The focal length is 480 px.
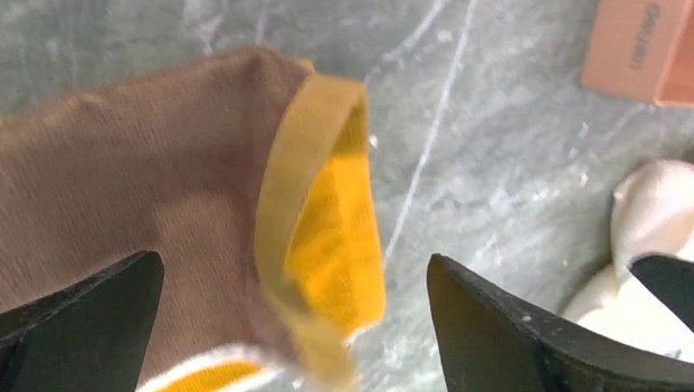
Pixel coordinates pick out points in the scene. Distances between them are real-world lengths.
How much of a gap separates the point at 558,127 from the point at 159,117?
0.769 feet

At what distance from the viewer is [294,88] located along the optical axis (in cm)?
13.9

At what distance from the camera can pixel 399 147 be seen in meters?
0.222

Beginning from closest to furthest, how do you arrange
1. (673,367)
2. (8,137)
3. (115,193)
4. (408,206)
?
1. (673,367)
2. (8,137)
3. (115,193)
4. (408,206)

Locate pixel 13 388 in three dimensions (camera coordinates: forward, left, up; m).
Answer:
(0.071, 0.053, -0.030)

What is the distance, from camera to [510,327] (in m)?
0.089

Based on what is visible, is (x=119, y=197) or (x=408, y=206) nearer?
(x=119, y=197)

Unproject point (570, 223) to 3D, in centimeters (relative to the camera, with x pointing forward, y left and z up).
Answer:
(34.3, -15.4, -1.9)

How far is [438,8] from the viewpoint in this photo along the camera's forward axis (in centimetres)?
20.3

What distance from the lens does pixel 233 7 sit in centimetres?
15.5

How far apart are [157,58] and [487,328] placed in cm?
12.2

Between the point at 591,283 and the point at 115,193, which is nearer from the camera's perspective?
the point at 115,193

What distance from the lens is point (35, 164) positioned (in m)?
0.120

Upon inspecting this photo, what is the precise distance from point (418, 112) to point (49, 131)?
149 mm

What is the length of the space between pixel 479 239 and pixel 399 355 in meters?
0.084

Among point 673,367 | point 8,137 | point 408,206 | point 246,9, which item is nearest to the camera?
point 673,367

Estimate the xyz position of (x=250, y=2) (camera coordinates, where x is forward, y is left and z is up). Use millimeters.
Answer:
(157, 32, 64)

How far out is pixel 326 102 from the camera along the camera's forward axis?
0.430 feet

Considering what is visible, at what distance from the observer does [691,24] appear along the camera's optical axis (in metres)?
0.289

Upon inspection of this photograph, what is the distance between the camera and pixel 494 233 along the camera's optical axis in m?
0.294

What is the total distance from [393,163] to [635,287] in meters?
0.236

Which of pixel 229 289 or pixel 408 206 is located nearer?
pixel 229 289

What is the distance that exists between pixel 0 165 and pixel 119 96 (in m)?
0.034
